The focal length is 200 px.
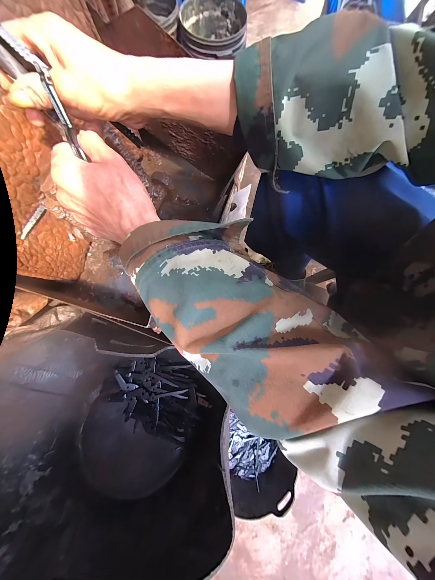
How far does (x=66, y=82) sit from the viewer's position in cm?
18.7

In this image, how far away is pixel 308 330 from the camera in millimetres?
182

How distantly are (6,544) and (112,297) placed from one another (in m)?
0.373

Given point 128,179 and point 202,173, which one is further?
point 202,173

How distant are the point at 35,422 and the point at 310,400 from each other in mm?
515

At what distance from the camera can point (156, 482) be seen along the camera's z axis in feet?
1.364

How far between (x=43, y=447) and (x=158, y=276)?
0.466m

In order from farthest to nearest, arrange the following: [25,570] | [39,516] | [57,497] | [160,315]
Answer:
[57,497], [39,516], [25,570], [160,315]

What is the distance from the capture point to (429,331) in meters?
0.216

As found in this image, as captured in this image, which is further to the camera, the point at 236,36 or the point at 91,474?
the point at 236,36

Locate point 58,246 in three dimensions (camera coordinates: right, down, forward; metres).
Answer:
(-0.310, -0.085, 0.383)

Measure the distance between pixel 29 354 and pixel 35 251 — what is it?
0.204 metres

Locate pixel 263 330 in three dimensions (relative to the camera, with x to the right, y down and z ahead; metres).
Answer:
(0.038, 0.033, 0.162)

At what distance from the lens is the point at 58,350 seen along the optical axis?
1.362 feet

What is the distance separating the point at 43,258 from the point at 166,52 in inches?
15.74

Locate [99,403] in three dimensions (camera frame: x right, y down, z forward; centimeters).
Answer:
(-28.6, 27.4, 47.5)

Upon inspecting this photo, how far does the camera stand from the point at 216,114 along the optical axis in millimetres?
205

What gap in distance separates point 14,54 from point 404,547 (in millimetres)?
456

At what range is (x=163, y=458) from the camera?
0.439 metres

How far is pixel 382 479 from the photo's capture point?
0.104 m

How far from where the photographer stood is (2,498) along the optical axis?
29.1 centimetres

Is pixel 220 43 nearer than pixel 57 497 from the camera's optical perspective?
No

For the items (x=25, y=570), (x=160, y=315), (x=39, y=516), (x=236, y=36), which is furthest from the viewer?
(x=236, y=36)
